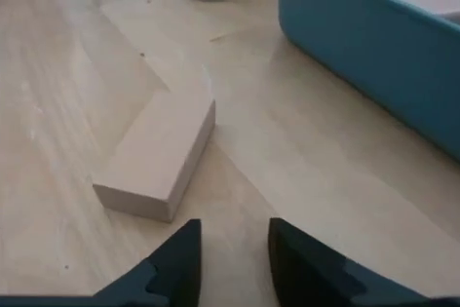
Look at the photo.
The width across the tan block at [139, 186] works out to 3.1 cm.
